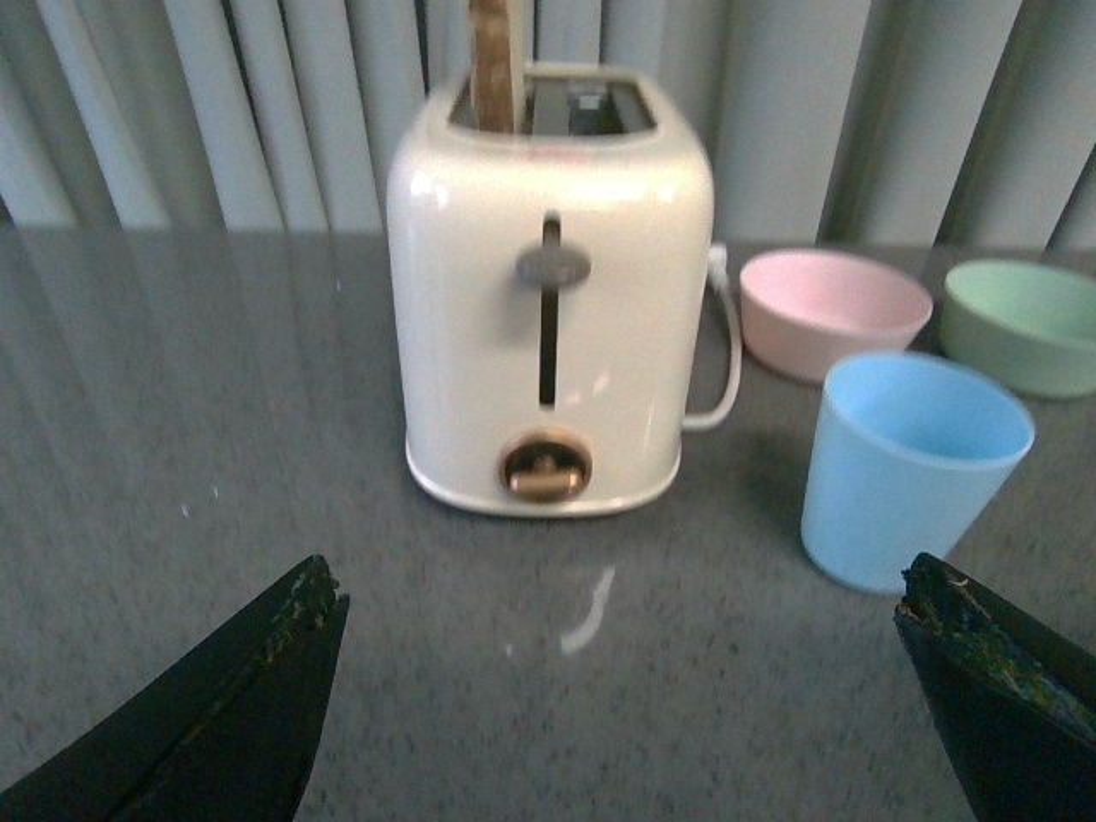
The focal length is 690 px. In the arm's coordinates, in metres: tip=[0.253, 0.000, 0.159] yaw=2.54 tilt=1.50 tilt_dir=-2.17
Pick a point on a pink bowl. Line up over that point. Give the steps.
Pink bowl: pixel (816, 307)
Spot straight below the gripper: below the image
Gap right in the image ≈ 0.187 m
Gap up in the image ≈ 0.373 m
Image right, in the arm's axes = (cos(yaw), sin(yaw)) = (cos(2.54), sin(2.54)) = (-0.824, 0.566)
Image up, in the arm's axes = (-sin(yaw), cos(yaw)) = (-0.566, -0.824)
Move = gap right × image right + gap up × image up = 0.187 × (-0.824, 0.566) + 0.373 × (-0.566, -0.824) = (-0.365, -0.202) m
Target = tip + move = (0.253, 0.000) + (-0.365, -0.202) = (-0.112, -0.202) m
Length of the move = √((-0.365)² + (-0.202)²) = 0.417 m
Lined up before the move (within 0.02 m)? 0.417 ≥ 0.02, so no
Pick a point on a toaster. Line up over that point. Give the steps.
Toaster: pixel (550, 244)
Spot straight below the gripper: below the image
Gap right in the image ≈ -0.008 m
Gap up in the image ≈ 0.147 m
Image right, in the arm's axes = (cos(yaw), sin(yaw)) = (cos(2.54), sin(2.54)) = (-0.824, 0.566)
Image up, in the arm's axes = (-sin(yaw), cos(yaw)) = (-0.566, -0.824)
Move = gap right × image right + gap up × image up = -0.008 × (-0.824, 0.566) + 0.147 × (-0.566, -0.824) = (-0.077, -0.126) m
Target = tip + move = (0.253, 0.000) + (-0.077, -0.126) = (0.176, -0.126) m
Length of the move = √((-0.077)² + (-0.126)²) = 0.148 m
Lined up before the move (within 0.02 m)? 0.148 ≥ 0.02, so no
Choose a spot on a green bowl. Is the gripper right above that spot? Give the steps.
Green bowl: pixel (1002, 338)
Spot straight below the gripper: below the image
Gap right in the image ≈ 0.265 m
Gap up in the image ≈ 0.287 m
Image right, in the arm's axes = (cos(yaw), sin(yaw)) = (cos(2.54), sin(2.54)) = (-0.824, 0.566)
Image up, in the arm's axes = (-sin(yaw), cos(yaw)) = (-0.566, -0.824)
Move = gap right × image right + gap up × image up = 0.265 × (-0.824, 0.566) + 0.287 × (-0.566, -0.824) = (-0.381, -0.086) m
Target = tip + move = (0.253, 0.000) + (-0.381, -0.086) = (-0.128, -0.086) m
Length of the move = √((-0.381)² + (-0.086)²) = 0.391 m
Lined up (within 0.02 m)? 0.391 ≥ 0.02, so no
